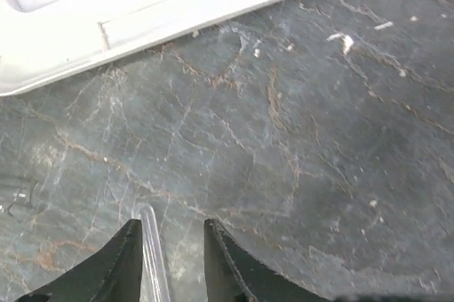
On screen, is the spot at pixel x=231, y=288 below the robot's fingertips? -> Yes.
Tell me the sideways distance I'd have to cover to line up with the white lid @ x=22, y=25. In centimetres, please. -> Looks like 7 centimetres left.
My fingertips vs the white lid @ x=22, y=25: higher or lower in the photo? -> The fingertips are lower in the photo.
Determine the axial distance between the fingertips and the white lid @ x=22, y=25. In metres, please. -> The white lid @ x=22, y=25 is 0.09 metres ahead.
